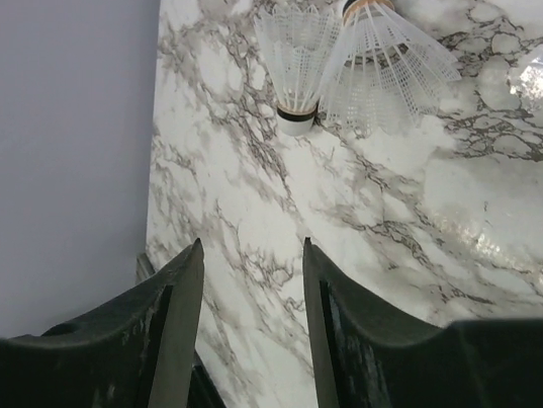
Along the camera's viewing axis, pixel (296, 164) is 30 centimeters out.
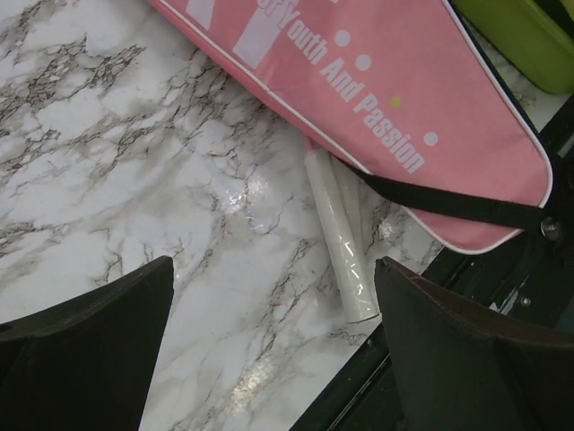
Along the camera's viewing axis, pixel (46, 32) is 34 centimeters out.
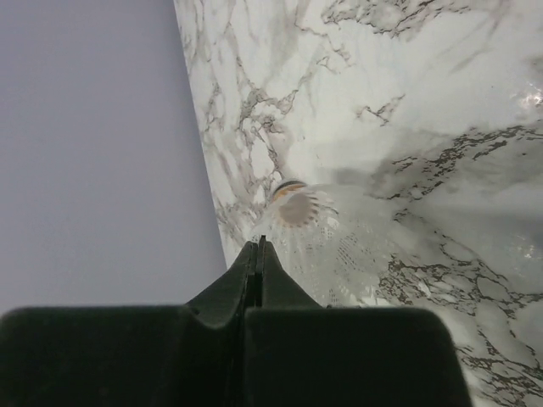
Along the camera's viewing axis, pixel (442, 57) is 12 centimeters out.
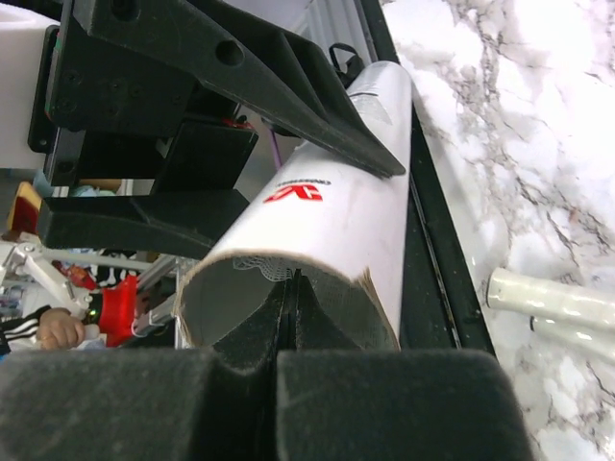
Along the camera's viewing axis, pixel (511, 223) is 32 centimeters out.
